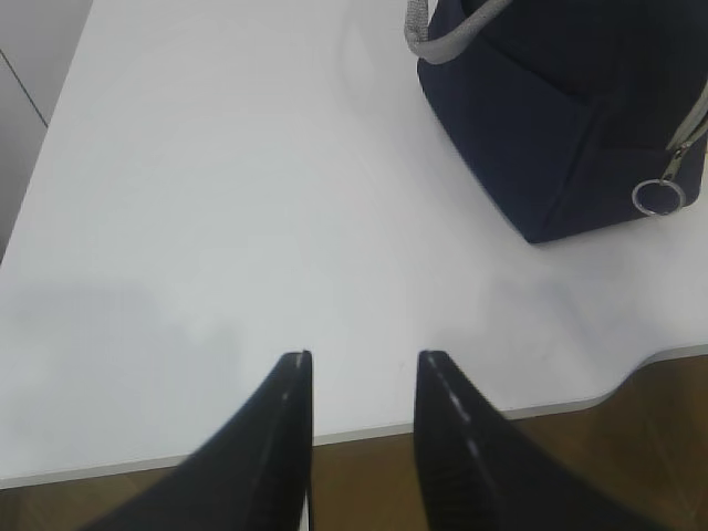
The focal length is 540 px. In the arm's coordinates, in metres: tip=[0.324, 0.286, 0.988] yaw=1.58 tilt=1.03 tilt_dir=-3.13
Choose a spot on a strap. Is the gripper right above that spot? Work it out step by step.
Strap: pixel (440, 50)
Going straight down, the gripper lands: below the picture
Error right in the picture ≈ 0.051 m
Error up in the picture ≈ 0.275 m
Picture right, in the arm's axes = (cos(yaw), sin(yaw)) = (cos(1.58), sin(1.58)) = (-0.009, 1.000)
Picture up, in the arm's axes = (-sin(yaw), cos(yaw)) = (-1.000, -0.009)
Move = error right × picture right + error up × picture up = 0.051 × (-0.009, 1.000) + 0.275 × (-1.000, -0.009) = (-0.275, 0.049) m
Target = tip + move = (0.324, 0.286) + (-0.275, 0.049) = (0.049, 0.335) m
Distance to move = √((-0.275)² + 0.049²) = 0.279 m
Lined up (within 0.02 m)? 0.279 ≥ 0.02, so no
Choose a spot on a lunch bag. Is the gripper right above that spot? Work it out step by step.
Lunch bag: pixel (571, 102)
Going straight down, the gripper lands: below the picture
Error right in the picture ≈ 0.118 m
Error up in the picture ≈ 0.211 m
Picture right, in the arm's axes = (cos(yaw), sin(yaw)) = (cos(1.58), sin(1.58)) = (-0.009, 1.000)
Picture up, in the arm's axes = (-sin(yaw), cos(yaw)) = (-1.000, -0.009)
Move = error right × picture right + error up × picture up = 0.118 × (-0.009, 1.000) + 0.211 × (-1.000, -0.009) = (-0.212, 0.116) m
Target = tip + move = (0.324, 0.286) + (-0.212, 0.116) = (0.112, 0.402) m
Distance to move = √((-0.212)² + 0.116²) = 0.242 m
Lined up (within 0.02 m)? 0.242 ≥ 0.02, so no
